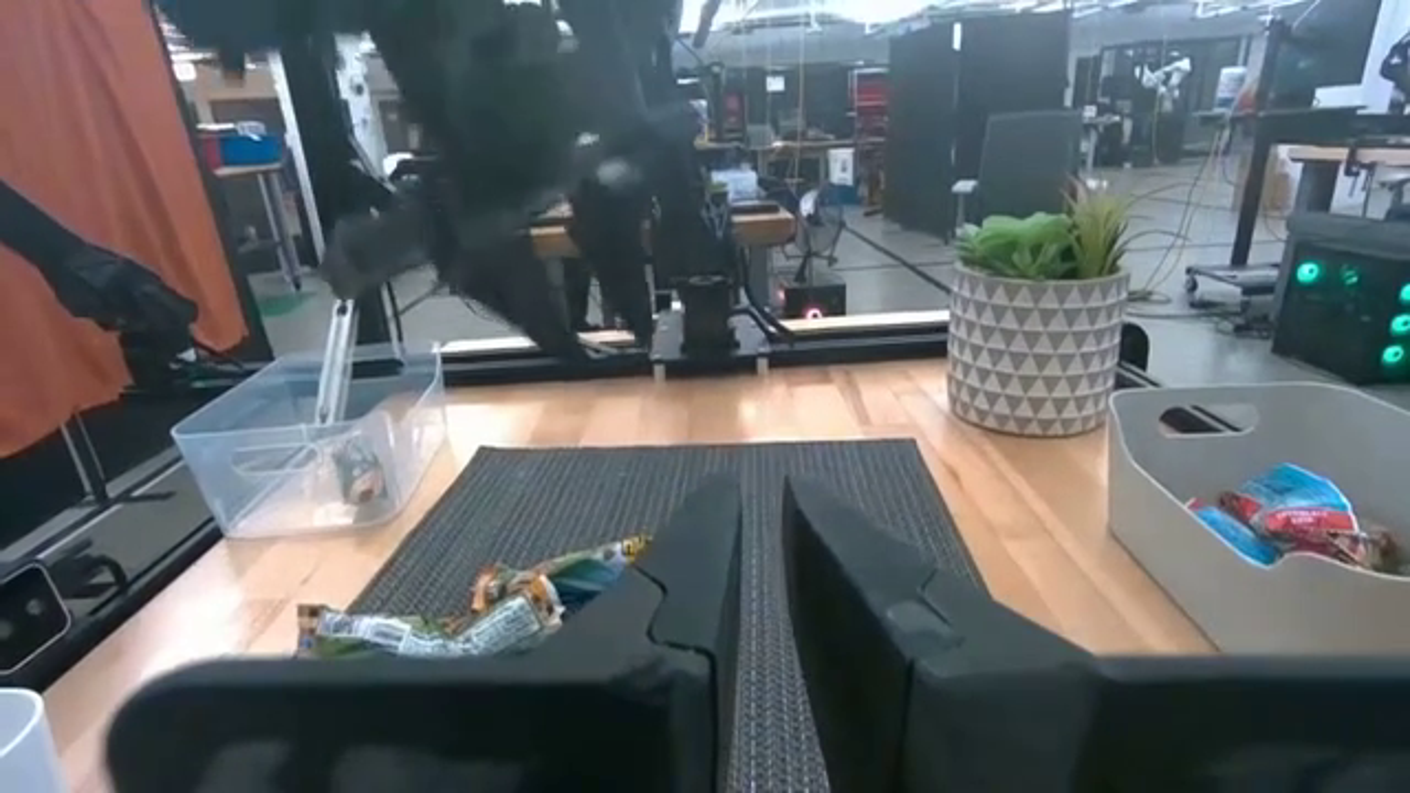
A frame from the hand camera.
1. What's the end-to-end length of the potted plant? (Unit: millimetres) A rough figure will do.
174
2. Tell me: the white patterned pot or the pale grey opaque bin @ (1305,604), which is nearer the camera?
pale grey opaque bin
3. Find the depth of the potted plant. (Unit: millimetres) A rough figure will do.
518
